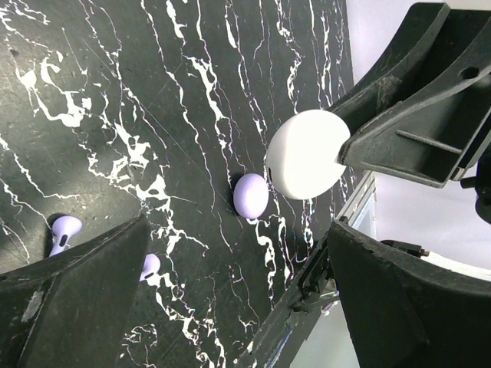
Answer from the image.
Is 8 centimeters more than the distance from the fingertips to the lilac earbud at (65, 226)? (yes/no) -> no
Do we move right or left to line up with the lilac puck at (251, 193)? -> right
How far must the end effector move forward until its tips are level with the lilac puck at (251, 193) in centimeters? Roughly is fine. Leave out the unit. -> 12
